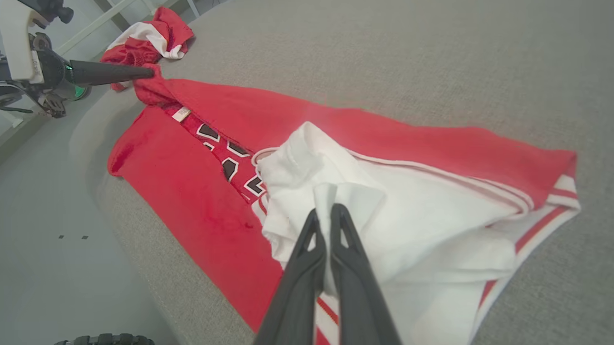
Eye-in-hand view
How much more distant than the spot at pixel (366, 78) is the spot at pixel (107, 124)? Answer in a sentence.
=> My estimate is 207 mm.
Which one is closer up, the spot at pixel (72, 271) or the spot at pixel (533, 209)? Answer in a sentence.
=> I'd say the spot at pixel (533, 209).
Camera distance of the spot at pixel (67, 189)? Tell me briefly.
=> Close to 1176 mm.
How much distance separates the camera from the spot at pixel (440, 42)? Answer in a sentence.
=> Its depth is about 236 mm.
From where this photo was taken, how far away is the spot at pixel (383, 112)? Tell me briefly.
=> 209 mm from the camera.
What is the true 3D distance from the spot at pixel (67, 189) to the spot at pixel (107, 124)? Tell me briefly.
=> Looks like 1011 mm.
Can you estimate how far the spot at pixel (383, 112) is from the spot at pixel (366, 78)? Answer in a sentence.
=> I'd say 49 mm.
